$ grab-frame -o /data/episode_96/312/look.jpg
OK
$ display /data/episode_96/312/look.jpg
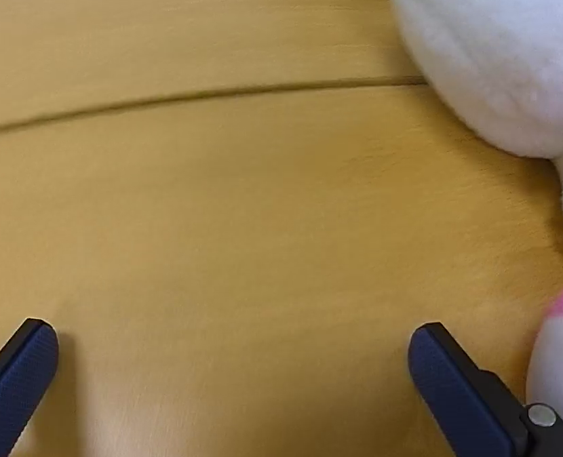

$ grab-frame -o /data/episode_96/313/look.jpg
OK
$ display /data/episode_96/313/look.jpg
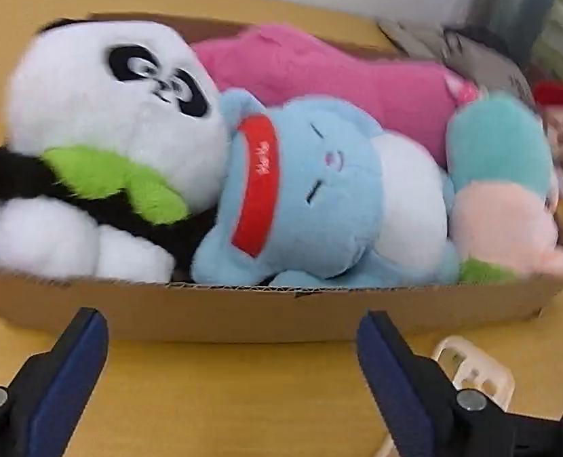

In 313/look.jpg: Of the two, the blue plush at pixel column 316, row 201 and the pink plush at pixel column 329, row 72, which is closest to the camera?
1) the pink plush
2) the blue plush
2) the blue plush
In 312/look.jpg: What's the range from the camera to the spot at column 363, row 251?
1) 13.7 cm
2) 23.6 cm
1) 13.7 cm
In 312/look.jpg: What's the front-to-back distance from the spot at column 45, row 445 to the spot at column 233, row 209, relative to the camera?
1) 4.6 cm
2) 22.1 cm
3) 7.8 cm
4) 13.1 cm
1) 4.6 cm
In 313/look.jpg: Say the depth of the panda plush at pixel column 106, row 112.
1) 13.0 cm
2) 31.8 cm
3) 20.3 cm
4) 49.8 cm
3) 20.3 cm
